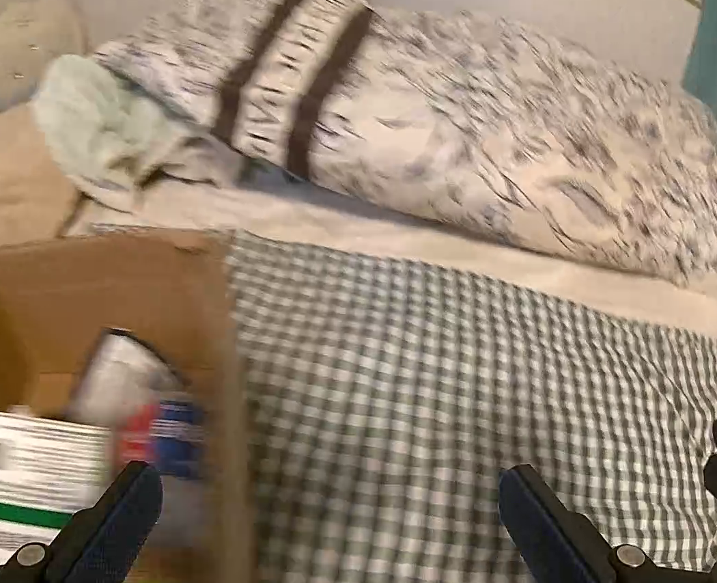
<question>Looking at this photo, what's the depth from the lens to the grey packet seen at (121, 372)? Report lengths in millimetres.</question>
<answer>257 millimeters.</answer>
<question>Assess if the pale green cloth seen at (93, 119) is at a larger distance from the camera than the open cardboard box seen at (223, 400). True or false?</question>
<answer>True.</answer>
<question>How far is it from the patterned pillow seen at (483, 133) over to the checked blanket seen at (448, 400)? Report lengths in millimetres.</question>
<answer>310 millimeters.</answer>
